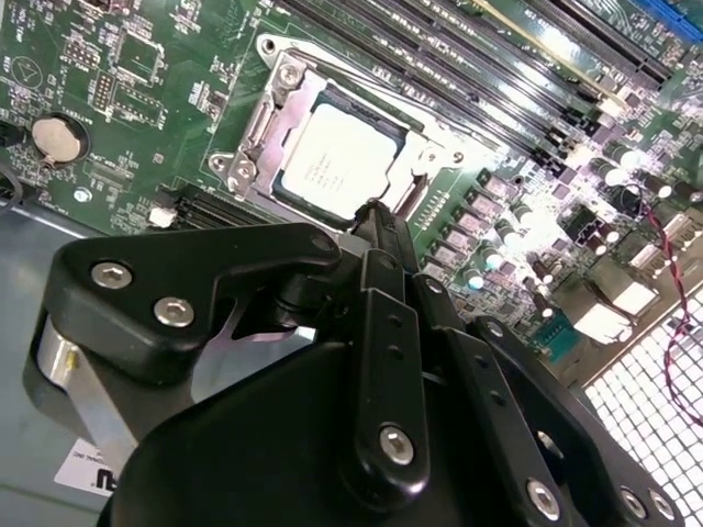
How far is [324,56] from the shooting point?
0.177 metres

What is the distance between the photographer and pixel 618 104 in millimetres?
167

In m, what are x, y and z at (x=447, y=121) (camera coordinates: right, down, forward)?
(0.043, -0.061, 0.190)

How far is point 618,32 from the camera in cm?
16.9

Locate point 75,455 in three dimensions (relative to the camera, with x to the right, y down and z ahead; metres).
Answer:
(-0.089, 0.063, 0.139)

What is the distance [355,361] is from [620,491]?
56 millimetres

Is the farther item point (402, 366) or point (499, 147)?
point (499, 147)

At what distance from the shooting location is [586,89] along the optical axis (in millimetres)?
181

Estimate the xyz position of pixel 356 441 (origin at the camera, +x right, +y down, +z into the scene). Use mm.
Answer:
(1, 26, 63)

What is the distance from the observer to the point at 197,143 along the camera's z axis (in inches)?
7.79

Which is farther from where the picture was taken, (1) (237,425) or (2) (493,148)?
(2) (493,148)

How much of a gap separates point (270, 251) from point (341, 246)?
0.033 meters

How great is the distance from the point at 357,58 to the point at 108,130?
0.116 m

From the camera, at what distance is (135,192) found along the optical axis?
210mm

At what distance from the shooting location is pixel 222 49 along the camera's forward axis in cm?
17.8

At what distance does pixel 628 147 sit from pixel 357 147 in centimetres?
12.3

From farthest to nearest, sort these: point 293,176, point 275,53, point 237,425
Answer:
point 293,176 → point 275,53 → point 237,425

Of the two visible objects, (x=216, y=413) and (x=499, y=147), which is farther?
(x=499, y=147)

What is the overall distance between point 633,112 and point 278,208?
16.6 cm

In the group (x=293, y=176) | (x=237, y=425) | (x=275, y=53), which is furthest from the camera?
(x=293, y=176)

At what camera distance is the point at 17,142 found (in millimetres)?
194

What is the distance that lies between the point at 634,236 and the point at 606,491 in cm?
17.4

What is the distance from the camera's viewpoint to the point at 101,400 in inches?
2.73
